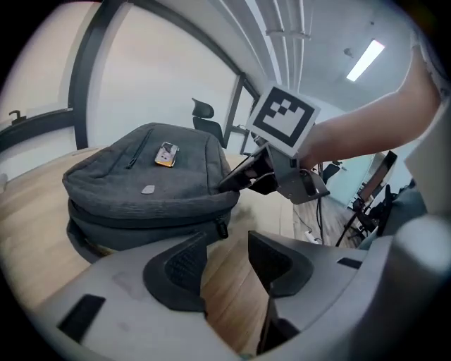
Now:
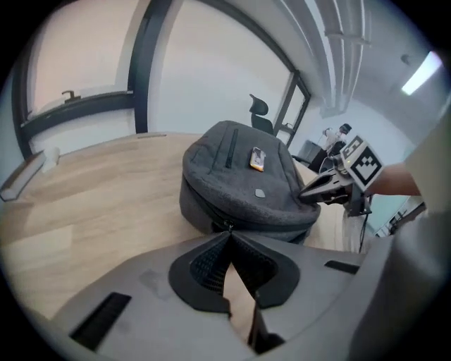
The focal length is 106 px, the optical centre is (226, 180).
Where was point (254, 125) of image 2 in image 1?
[198, 128]
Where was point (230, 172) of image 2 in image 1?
[129, 173]
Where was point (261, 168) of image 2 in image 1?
[169, 163]
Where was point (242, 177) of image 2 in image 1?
[139, 176]
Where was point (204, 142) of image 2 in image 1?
[110, 148]
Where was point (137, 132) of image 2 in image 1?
[78, 149]
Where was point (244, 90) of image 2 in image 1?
[189, 96]
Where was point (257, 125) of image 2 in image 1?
[201, 127]
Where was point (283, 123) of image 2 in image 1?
[234, 125]
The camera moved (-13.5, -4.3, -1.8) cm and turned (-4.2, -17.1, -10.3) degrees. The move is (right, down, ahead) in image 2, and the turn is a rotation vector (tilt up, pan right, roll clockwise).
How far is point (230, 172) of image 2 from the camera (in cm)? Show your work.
Same point in image 1: (129, 173)
Lens distortion: too large to triangulate
Estimated depth ≈ 22.5 cm
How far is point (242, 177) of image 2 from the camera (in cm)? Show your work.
Same point in image 1: (139, 176)
Lens distortion: too large to triangulate
Estimated depth ≈ 22.2 cm
